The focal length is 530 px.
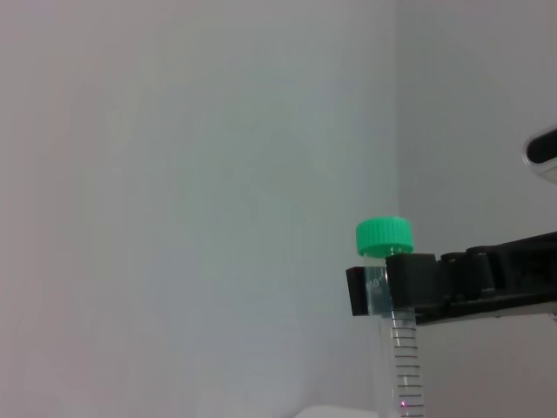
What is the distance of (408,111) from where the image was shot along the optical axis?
2.571 feet

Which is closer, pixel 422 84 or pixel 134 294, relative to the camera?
pixel 134 294

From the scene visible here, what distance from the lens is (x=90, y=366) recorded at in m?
0.395

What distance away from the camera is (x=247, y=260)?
52.5cm

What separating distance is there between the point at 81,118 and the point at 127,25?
89mm

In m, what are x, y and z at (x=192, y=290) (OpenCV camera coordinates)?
(-0.071, 0.070, 0.469)

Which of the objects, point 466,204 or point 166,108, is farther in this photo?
point 466,204

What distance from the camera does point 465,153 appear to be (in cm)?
73.1

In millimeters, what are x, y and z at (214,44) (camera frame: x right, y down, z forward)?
(-55, -158, 505)

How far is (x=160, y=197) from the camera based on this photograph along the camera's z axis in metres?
0.448

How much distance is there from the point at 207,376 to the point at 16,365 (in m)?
0.174

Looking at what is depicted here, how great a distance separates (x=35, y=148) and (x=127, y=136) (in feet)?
0.250

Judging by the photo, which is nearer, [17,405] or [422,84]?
[17,405]

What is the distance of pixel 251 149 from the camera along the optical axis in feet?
1.782

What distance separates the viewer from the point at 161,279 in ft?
1.459

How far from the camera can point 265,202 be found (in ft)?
1.823

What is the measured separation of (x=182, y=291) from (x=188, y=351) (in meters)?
0.053

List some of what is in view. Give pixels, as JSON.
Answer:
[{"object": "tube", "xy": [404, 357]}]
